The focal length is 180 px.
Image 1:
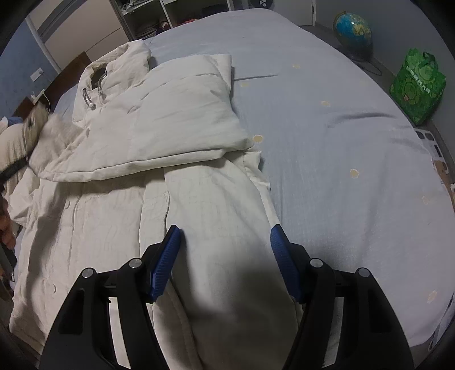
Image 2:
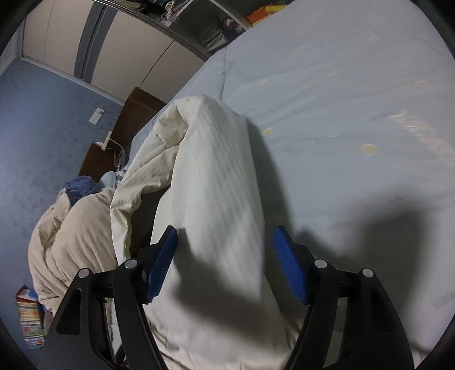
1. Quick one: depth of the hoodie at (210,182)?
0.131 m
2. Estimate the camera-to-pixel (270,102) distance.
0.228 m
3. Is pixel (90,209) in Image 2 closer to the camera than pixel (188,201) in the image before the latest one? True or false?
false
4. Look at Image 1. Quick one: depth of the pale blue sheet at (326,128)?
0.182 m
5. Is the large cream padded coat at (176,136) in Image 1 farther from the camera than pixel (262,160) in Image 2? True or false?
false
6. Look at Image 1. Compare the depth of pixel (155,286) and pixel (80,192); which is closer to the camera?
pixel (155,286)
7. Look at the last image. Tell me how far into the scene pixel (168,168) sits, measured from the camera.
0.226 m
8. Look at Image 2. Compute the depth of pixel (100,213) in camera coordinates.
0.645 m
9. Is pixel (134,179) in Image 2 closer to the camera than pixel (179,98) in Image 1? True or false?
false
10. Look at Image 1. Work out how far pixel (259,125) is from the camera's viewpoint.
0.201 m
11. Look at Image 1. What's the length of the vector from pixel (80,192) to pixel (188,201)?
0.206 m
